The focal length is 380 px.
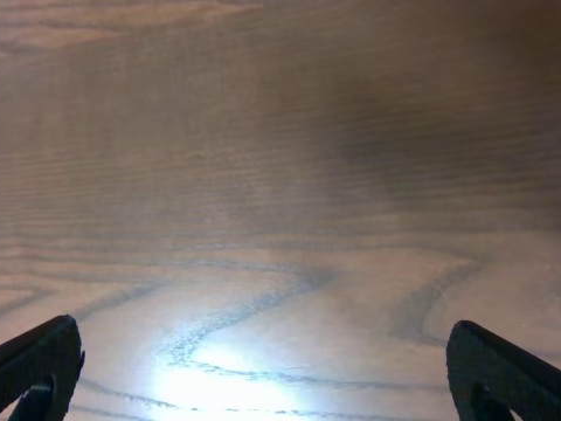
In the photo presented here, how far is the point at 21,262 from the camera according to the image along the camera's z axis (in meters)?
0.260

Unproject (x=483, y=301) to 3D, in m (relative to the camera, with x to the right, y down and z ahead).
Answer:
(0.114, 0.051, 0.219)

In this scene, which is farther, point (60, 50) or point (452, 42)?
point (60, 50)

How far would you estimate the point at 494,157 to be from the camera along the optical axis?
225mm

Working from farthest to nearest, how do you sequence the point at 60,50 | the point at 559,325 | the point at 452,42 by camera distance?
the point at 60,50
the point at 452,42
the point at 559,325

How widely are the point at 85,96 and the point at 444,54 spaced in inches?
9.55

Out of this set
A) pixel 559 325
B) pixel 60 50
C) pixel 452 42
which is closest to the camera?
pixel 559 325

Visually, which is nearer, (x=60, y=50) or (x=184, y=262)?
(x=184, y=262)

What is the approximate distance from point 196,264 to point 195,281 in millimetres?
10

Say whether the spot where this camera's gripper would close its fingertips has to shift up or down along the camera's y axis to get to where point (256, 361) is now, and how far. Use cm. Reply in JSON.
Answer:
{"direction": "down", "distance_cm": 5.9}

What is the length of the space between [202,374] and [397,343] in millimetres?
120

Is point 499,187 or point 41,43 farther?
point 41,43

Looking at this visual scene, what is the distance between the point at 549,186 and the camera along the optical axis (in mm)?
220

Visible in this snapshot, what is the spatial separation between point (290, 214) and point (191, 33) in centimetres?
14.4

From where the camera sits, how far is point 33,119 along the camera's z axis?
26.9cm

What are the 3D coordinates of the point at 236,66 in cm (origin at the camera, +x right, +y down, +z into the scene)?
(-3.0, -9.7, 25.1)

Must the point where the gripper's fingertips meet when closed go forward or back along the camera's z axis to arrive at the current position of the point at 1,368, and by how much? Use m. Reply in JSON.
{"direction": "back", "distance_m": 0.029}

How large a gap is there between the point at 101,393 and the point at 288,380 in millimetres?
125

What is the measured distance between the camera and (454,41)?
0.234 metres

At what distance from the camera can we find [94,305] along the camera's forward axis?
0.819 ft

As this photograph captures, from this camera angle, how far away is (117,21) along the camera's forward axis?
0.876 ft

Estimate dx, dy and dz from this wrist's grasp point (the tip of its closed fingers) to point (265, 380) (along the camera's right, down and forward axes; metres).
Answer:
(-0.004, 0.069, 0.136)

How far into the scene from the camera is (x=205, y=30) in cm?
25.7

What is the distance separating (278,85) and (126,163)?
116 millimetres

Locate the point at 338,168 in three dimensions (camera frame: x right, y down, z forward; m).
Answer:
(0.035, -0.026, 0.236)

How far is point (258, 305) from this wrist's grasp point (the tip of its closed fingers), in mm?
143

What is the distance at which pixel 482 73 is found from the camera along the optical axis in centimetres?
23.0
